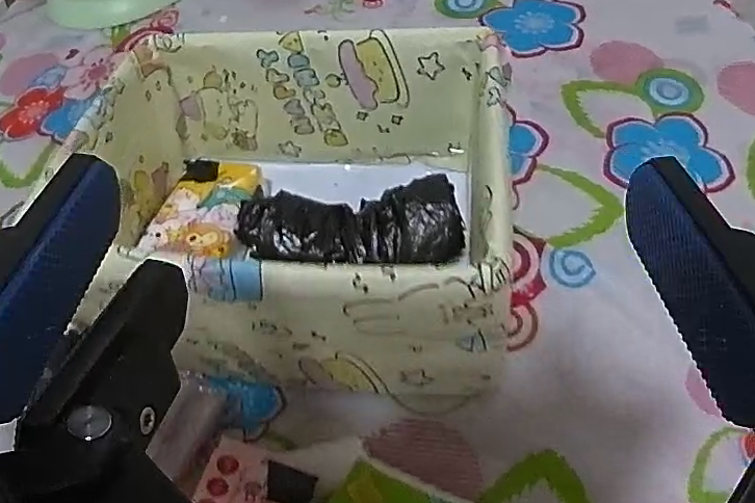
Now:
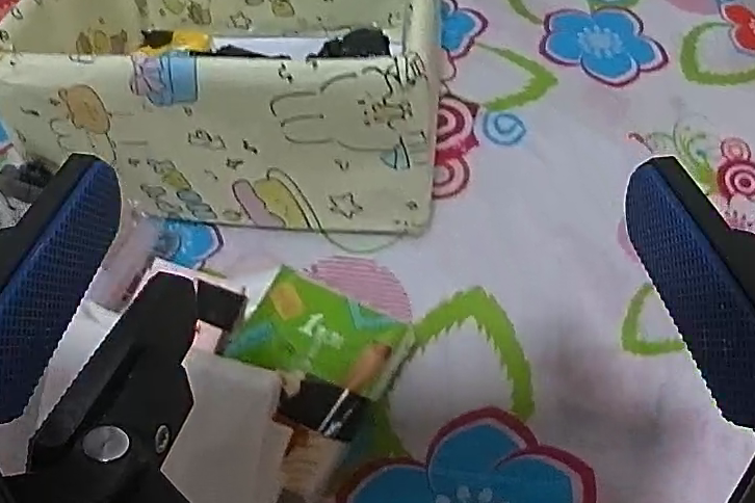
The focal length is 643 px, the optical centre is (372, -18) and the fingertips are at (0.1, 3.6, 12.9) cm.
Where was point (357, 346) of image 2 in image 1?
out of view
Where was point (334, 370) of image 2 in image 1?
out of view
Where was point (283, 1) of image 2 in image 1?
[335, 131]
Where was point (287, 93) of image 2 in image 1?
[362, 300]
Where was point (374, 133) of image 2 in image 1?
[452, 328]
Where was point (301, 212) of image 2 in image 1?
[369, 382]
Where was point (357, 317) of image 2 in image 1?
out of view
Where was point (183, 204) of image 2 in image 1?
[245, 371]
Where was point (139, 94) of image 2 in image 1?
[199, 292]
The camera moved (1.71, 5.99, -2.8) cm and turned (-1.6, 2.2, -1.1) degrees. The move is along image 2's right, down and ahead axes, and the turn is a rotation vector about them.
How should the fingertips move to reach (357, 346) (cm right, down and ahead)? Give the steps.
Same point in image 1: out of view, so can't triangulate
Estimated depth: about 18.3 cm
Right of the camera: about -0.5 cm
Down from the camera: about 11.7 cm
From the fingertips = (right, down, depth) - fingertips = (-0.5, 11.7, 18.3) - (0.1, 3.6, 12.9) = (-0.6, 8.1, 5.4) cm
Would closing now pinch that exact spot? no
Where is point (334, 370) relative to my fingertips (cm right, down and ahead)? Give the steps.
Same point in image 1: out of view, so can't triangulate
Estimated depth: about 17.8 cm
Right of the camera: about -1.2 cm
Down from the camera: about 12.4 cm
From the fingertips = (right, down, depth) - fingertips = (-1.2, 12.4, 17.8) - (0.1, 3.6, 12.9) = (-1.3, 8.8, 4.9) cm
Would closing now pinch that exact spot? no
